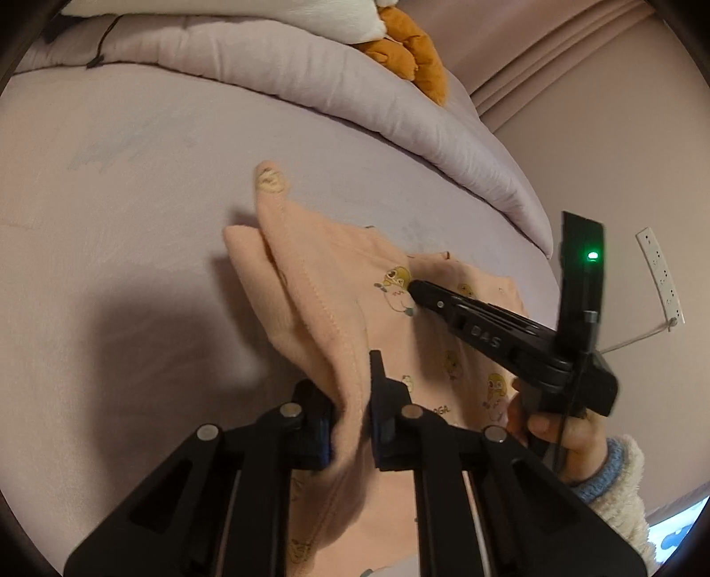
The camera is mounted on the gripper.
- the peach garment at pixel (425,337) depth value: 7.5 inches
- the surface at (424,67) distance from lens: 15.0 inches
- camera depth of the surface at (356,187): 9.3 inches
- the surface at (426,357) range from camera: 7.2 inches
